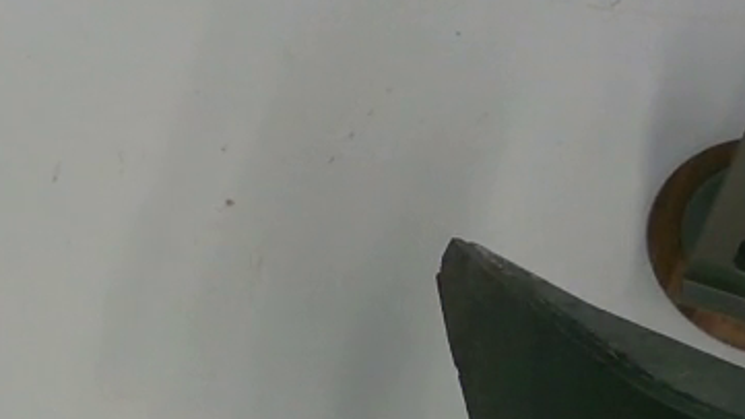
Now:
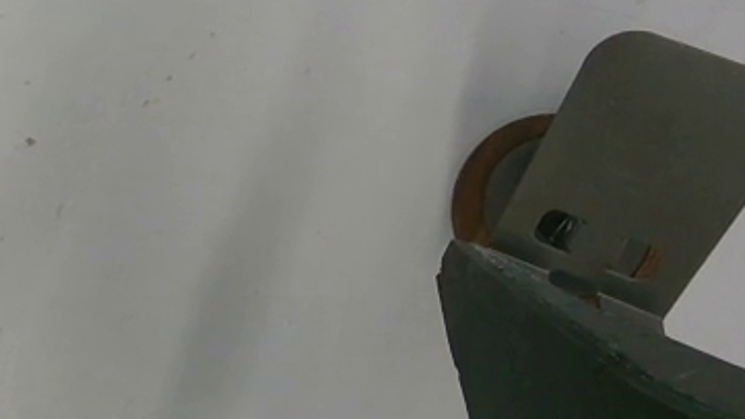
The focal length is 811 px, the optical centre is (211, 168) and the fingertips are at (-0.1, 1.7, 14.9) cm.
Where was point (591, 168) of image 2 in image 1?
out of view
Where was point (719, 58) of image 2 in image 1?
out of view
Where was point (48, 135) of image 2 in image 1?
[244, 195]
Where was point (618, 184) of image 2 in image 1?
out of view
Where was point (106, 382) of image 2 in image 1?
out of view
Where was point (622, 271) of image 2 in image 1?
out of view
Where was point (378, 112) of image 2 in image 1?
[560, 150]
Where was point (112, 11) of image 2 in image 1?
[294, 77]
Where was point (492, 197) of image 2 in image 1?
[687, 228]
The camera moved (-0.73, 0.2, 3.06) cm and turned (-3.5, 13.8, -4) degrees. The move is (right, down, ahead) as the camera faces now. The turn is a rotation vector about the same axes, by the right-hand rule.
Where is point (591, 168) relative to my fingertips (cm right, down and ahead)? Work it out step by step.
Match in image 1: out of view, so can't triangulate
Estimated depth ≈ 27.5 cm
Right of the camera = (x − centre x) × depth ÷ focal length = (591 − 211) × 27.5 ÷ 811 = 12.9 cm
Down from the camera = (y − centre y) × depth ÷ focal length = (168 − 168) × 27.5 ÷ 811 = 0.0 cm
Offset = (right, down, depth) − fingertips = (12.9, 0.0, 27.5) − (-0.1, 1.7, 14.9) = (13.0, -1.7, 12.6) cm
Between the fingers? no
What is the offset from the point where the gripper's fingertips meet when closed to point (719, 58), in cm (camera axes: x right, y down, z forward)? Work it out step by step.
Match in image 1: out of view, so can't triangulate
Estimated depth ≈ 24.7 cm
Right of the camera ≈ 15.7 cm
Down from the camera ≈ -3.4 cm
Offset = (right, down, depth) − fingertips = (15.7, -3.4, 24.7) − (-0.1, 1.7, 14.9) = (15.8, -5.1, 9.8) cm
Between the fingers? no
